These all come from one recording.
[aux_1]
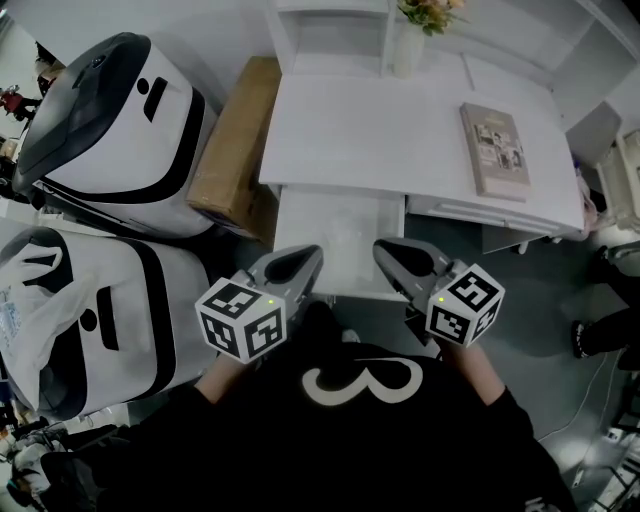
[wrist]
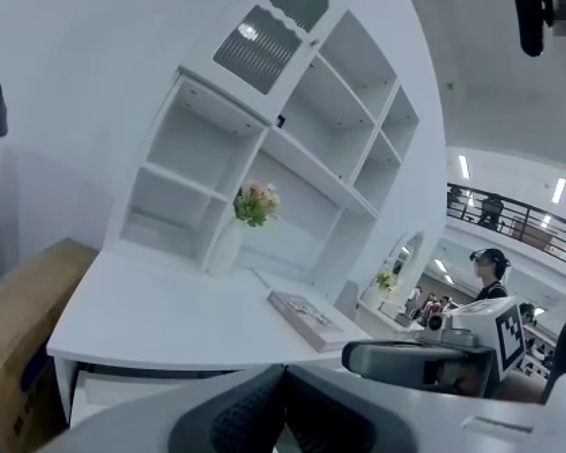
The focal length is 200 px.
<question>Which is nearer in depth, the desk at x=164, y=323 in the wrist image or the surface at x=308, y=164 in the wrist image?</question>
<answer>The desk at x=164, y=323 in the wrist image</answer>
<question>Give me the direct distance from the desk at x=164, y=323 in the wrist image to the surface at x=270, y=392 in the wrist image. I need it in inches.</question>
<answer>13.5 in</answer>
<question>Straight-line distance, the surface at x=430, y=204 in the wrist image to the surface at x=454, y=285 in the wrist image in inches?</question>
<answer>163.0 in</answer>
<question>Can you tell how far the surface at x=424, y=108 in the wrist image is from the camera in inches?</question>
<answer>57.4 in</answer>
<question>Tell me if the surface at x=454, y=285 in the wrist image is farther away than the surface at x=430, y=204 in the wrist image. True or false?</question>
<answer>True</answer>
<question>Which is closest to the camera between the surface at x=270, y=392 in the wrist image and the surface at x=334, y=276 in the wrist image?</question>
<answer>The surface at x=270, y=392 in the wrist image</answer>
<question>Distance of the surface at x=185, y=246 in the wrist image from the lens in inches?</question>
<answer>30.6 in</answer>
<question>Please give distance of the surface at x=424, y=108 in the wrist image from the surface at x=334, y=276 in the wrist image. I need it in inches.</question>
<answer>64.0 in</answer>
